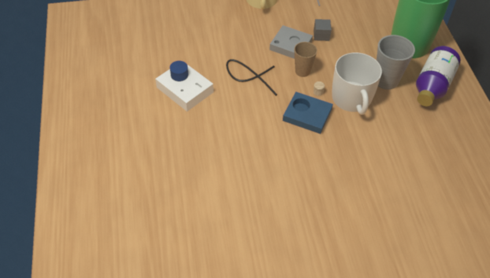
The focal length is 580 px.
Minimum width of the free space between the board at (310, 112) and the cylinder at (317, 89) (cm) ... 2.1
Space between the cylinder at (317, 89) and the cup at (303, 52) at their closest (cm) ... 3.5
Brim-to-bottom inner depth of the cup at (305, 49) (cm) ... 6.0
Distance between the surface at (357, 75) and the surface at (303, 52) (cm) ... 12.0
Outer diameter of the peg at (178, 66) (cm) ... 3.6
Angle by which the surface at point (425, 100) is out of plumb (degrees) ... 0
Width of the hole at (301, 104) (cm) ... 3.4
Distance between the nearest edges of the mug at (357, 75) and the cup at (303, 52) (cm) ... 5.0
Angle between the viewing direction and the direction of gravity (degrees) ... 38
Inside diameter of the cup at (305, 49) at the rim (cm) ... 4.3
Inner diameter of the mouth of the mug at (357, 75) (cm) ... 8.5
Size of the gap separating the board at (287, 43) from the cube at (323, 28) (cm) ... 0.5
